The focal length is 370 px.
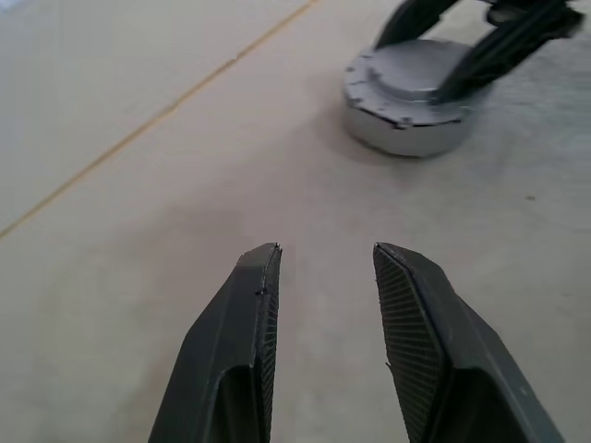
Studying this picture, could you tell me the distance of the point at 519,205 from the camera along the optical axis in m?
0.195

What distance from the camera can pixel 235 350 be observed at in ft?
0.199

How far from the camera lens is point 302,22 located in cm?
33.4

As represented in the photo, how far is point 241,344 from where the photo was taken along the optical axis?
0.061 metres

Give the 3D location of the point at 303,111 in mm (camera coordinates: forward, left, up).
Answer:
(265, -6, 82)

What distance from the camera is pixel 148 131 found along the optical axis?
273 millimetres

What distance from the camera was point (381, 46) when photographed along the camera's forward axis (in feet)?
0.815

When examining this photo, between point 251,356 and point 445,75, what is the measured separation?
20.8 centimetres

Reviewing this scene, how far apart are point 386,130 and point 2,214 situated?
0.260 meters

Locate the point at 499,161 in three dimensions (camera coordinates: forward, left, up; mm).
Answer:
(213, -121, 36)

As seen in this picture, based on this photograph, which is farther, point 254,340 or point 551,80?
point 551,80

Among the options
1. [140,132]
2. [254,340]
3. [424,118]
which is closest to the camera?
[254,340]

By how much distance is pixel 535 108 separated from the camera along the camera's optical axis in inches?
9.18

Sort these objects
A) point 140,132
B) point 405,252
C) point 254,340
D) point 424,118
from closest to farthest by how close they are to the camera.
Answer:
1. point 254,340
2. point 405,252
3. point 424,118
4. point 140,132

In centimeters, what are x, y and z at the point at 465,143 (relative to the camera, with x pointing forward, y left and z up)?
(22.5, -10.7, 5.0)

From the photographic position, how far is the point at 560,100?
0.767 ft

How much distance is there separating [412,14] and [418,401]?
0.826ft

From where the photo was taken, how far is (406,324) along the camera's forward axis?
7.3 cm

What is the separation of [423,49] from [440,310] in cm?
21.8

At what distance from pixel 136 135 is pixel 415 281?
26.0 centimetres

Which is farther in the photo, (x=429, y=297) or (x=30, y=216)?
(x=30, y=216)
